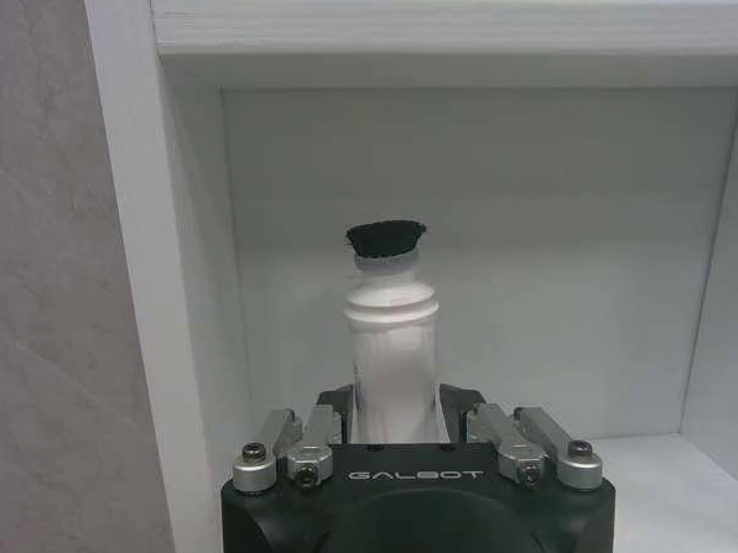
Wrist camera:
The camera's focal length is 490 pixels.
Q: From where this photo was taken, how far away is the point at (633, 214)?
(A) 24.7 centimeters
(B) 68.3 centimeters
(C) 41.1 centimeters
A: (A)
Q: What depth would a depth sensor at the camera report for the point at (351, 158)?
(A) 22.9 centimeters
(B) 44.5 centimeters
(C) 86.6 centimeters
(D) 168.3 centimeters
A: (A)
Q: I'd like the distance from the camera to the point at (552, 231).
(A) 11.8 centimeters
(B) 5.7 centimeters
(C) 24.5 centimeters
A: (C)
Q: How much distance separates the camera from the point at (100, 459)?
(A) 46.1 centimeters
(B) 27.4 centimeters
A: (B)
